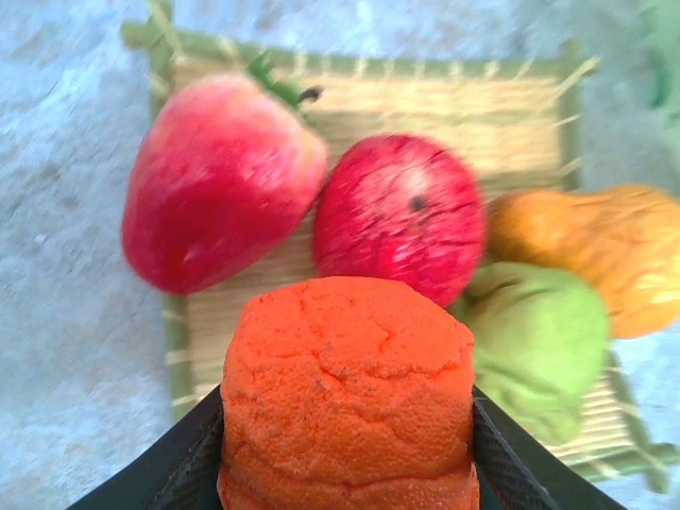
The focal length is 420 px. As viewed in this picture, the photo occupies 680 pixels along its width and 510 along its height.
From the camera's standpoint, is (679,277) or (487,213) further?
(487,213)

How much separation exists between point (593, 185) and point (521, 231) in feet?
0.328

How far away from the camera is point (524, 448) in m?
0.062

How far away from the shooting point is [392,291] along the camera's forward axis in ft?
0.288

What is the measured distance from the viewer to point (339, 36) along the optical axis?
0.674 ft

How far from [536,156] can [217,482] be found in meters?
0.214

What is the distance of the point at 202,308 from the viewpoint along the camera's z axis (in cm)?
16.2

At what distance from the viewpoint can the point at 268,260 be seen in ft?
0.568

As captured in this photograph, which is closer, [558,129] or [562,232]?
[562,232]

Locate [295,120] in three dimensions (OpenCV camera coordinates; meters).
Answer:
(-0.014, -0.043, 0.132)

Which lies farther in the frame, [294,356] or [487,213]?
[487,213]

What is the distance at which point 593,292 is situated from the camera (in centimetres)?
14.8

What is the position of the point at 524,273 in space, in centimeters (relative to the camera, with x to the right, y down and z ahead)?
(6.7, 0.6, 15.0)

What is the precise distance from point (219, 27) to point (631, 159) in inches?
9.82

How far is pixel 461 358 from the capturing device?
0.077 meters

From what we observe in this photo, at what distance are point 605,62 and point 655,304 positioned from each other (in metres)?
0.182

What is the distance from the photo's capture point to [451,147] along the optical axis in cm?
20.7
